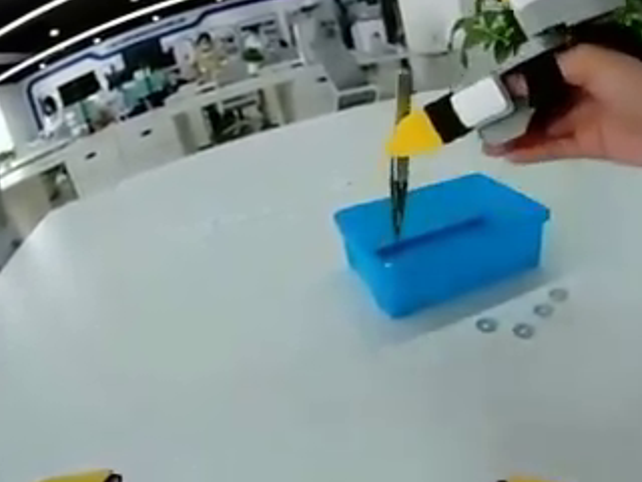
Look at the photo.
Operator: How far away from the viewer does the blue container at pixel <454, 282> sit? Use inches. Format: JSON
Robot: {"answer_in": 13.2}
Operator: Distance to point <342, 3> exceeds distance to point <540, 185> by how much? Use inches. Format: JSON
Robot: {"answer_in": 171.4}
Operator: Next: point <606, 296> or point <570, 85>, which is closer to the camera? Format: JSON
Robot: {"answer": "point <570, 85>"}
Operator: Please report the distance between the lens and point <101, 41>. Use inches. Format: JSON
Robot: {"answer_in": 177.2}
